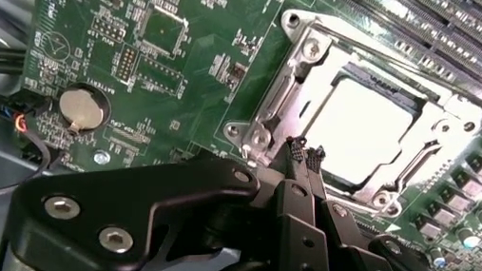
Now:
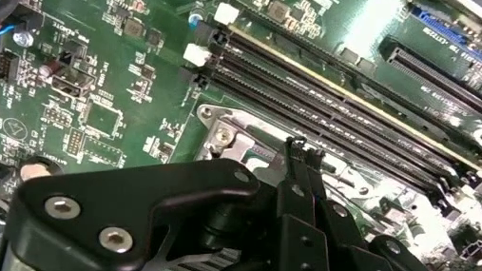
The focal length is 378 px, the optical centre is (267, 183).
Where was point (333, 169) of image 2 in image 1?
[437, 98]
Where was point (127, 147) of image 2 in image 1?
[190, 70]
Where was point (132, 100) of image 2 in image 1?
[202, 4]
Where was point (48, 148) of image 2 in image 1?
[93, 72]
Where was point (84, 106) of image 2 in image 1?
[142, 13]
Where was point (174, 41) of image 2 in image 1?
out of view
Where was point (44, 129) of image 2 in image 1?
[90, 46]
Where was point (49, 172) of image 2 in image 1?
[95, 101]
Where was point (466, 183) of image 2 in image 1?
out of view
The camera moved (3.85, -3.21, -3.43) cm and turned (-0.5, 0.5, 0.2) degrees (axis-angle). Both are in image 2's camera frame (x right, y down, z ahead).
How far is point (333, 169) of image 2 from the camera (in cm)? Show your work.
Same point in image 1: (437, 98)
Lens distortion: small
Without the rotation = (437, 98) rotated by (0.5, -0.5, -0.2) degrees = (433, 94)
Disparity in x = 433 − 333 = 100 px
Pixels from centre = 433 − 267 = 166 px
Depth = (focal length × move right − pixels from centre × move ahead) ÷ disparity = (378 × 3.85 − 166 × (-3.43)) ÷ 100 = (1455.3 − (-569.38)) ÷ 100 = 2024.68 ÷ 100 = 20.2 cm
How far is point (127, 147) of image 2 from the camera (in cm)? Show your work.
Same point in image 1: (190, 70)
Lens distortion: small
Without the rotation = (190, 70) rotated by (0.5, -0.5, -0.2) degrees = (186, 66)
Disparity in y = 66 − 147 = -81 px
Pixels from centre = 66 − 183 = -117 px
Depth = (focal length × move down − pixels from centre × move ahead) ÷ disparity = (378 × (-3.21) − (-117) × (-3.43)) ÷ (-81) = (-1213.38 − 401.31) ÷ (-81) = -1614.69 ÷ (-81) = 19.9 cm
